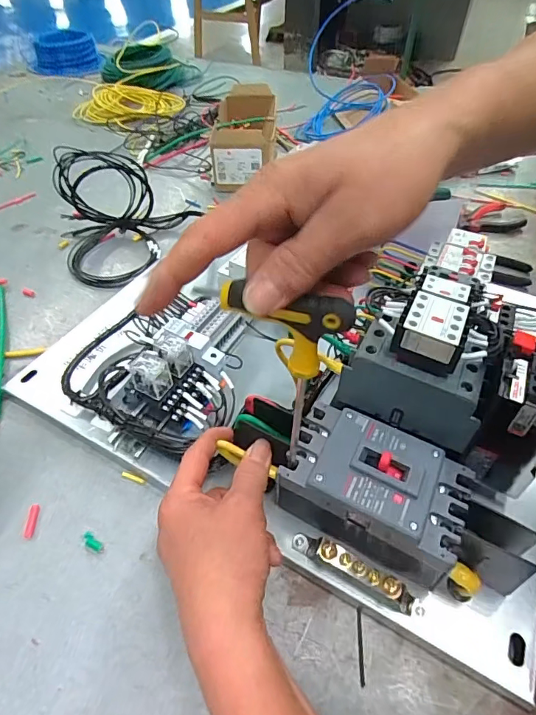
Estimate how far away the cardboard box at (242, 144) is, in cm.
83.9
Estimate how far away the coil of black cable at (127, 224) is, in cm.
62.6
